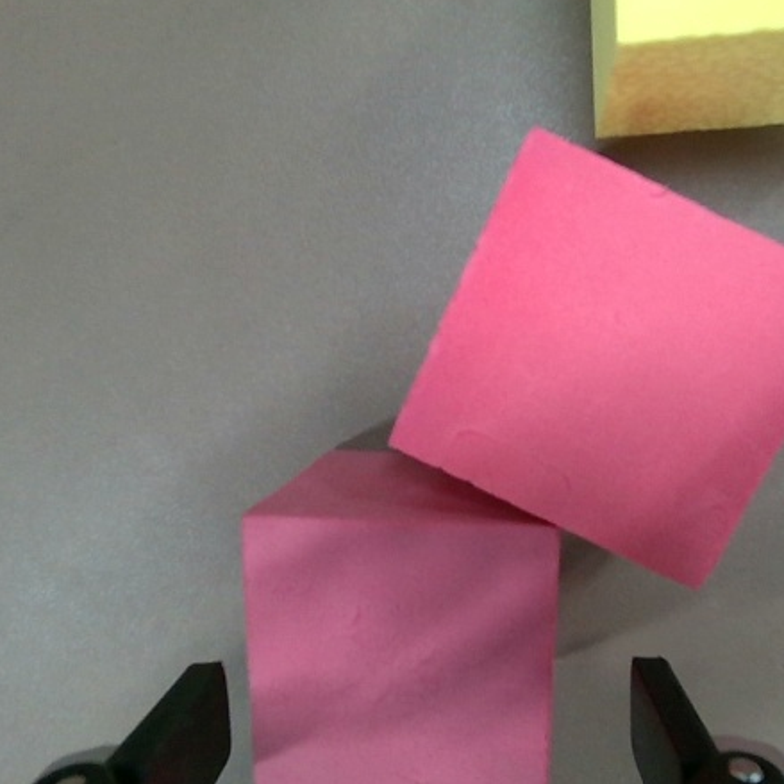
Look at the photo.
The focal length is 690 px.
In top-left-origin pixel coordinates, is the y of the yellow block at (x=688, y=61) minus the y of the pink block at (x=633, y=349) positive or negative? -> Negative
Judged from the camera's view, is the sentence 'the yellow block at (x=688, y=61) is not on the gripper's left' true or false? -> True
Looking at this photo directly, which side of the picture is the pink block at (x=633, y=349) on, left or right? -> Right
